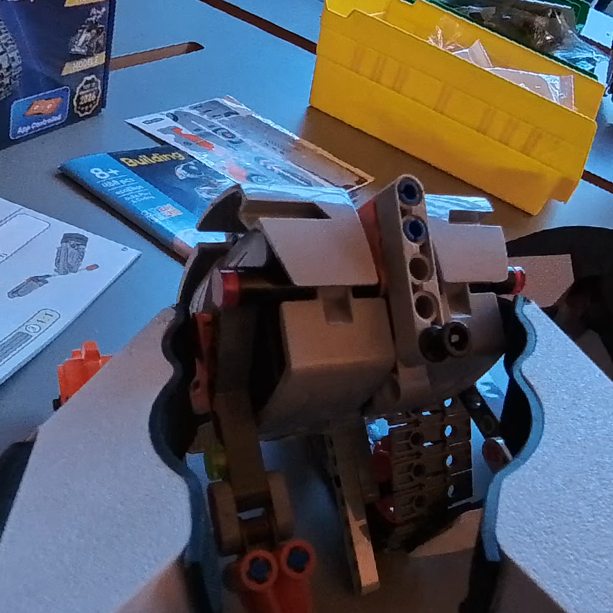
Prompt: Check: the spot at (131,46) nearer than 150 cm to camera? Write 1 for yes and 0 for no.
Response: 1

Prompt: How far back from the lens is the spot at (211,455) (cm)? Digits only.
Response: 12.9

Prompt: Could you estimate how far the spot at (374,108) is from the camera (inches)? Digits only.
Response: 22.7

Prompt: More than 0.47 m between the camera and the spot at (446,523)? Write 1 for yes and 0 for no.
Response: 0

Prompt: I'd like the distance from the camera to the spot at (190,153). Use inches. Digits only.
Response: 17.6

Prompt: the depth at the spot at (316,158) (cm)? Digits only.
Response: 51.2

